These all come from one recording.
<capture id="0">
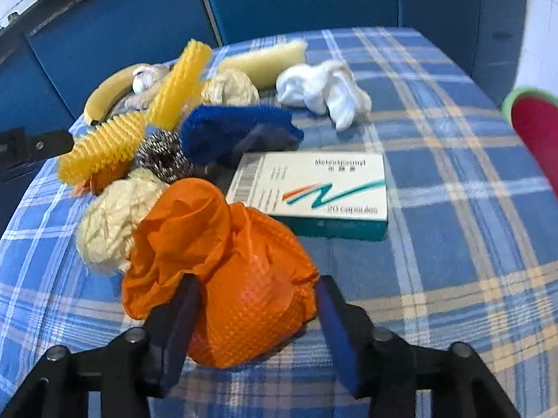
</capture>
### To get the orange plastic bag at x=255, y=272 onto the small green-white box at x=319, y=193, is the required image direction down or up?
up

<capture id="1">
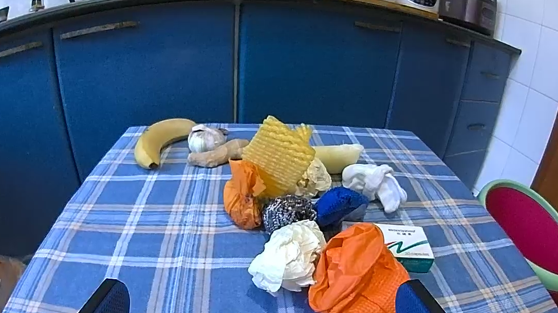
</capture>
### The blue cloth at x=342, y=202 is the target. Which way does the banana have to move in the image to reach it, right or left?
right

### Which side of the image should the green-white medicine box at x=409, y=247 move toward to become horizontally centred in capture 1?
left

